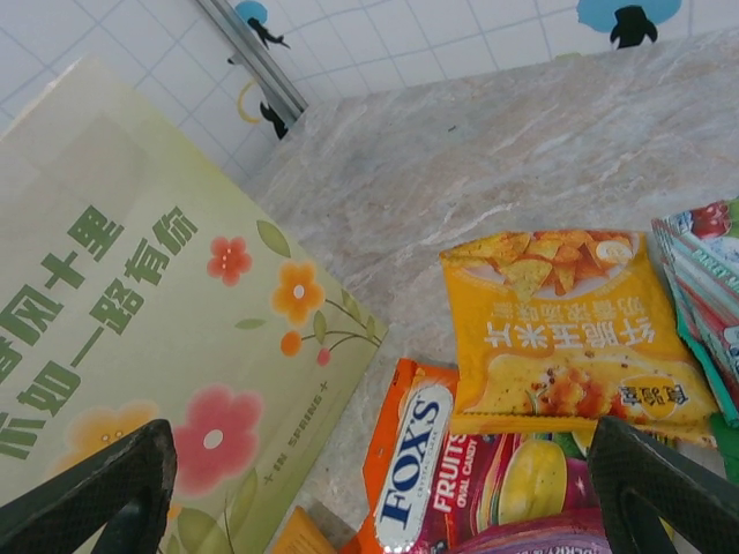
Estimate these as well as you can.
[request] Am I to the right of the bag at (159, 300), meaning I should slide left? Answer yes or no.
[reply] yes
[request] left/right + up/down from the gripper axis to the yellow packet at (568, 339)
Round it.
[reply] Move the gripper 0.10 metres to the right and 0.06 metres down.
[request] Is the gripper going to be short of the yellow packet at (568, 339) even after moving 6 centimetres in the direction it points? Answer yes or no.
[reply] yes
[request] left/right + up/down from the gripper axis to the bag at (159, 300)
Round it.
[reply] In gripper coordinates, pointing the fingers straight at the bag at (159, 300) calls for a shift of 0.11 metres to the left and 0.04 metres down.
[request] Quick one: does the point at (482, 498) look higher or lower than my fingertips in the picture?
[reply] The point at (482, 498) is lower in the picture.
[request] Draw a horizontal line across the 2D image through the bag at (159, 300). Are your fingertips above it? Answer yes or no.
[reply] No.
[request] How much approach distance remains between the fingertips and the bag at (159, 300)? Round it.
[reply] 0.13 metres in the pointing direction.
